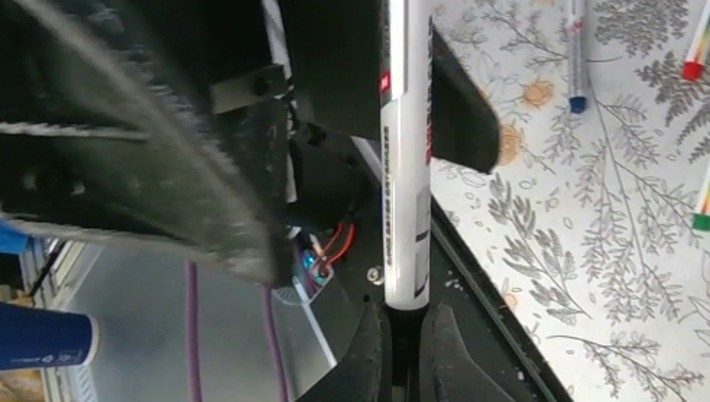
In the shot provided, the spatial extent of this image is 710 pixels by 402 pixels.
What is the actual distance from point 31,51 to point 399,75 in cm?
8.0

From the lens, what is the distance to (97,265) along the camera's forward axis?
0.796 metres

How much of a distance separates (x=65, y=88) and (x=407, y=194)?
7.3 cm

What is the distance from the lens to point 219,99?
0.183m

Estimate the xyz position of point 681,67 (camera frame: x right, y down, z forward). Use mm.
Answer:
(180, -74, 333)

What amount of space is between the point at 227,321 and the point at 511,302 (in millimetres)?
298

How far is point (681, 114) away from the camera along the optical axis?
0.328m

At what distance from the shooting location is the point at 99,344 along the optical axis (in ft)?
2.474

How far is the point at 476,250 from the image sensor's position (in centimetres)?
40.5

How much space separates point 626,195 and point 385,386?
291 millimetres

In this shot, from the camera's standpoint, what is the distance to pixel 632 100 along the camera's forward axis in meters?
0.350

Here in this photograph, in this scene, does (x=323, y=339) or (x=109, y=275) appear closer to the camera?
(x=323, y=339)

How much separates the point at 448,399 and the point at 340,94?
4.19 inches

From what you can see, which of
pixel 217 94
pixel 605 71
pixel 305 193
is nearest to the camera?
pixel 217 94

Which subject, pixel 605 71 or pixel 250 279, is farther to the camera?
pixel 605 71

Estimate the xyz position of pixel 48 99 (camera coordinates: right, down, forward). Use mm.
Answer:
(-65, -22, 142)

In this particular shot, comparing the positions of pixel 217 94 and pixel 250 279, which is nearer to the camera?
pixel 250 279

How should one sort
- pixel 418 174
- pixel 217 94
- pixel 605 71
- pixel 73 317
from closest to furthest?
1. pixel 418 174
2. pixel 217 94
3. pixel 605 71
4. pixel 73 317

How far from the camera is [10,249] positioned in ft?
3.224

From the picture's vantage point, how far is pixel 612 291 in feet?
1.099

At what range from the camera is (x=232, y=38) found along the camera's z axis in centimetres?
18.6

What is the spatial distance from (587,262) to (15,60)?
0.300 meters

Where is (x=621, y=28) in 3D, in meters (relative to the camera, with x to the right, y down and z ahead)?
(0.159, -0.103, 0.365)
